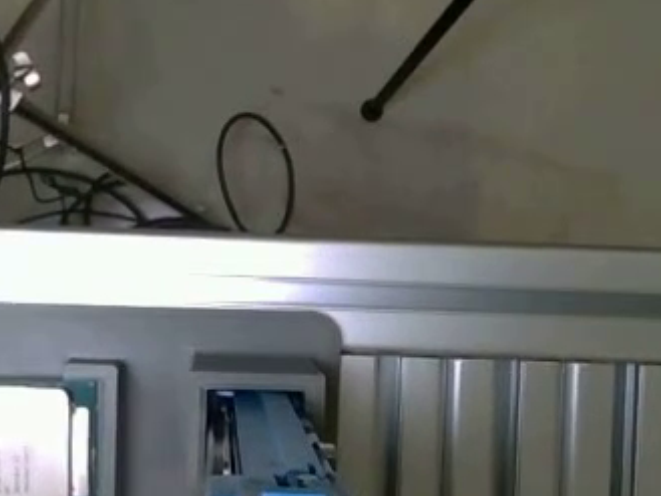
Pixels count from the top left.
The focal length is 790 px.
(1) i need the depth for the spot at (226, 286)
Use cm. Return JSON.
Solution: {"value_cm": 26.1}
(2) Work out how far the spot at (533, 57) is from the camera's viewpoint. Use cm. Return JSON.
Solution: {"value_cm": 115.4}
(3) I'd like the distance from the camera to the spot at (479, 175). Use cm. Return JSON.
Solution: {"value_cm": 113.6}
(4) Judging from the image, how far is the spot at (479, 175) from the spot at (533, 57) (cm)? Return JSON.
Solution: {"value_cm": 18.5}
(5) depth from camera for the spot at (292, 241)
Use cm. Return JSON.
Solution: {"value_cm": 26.6}
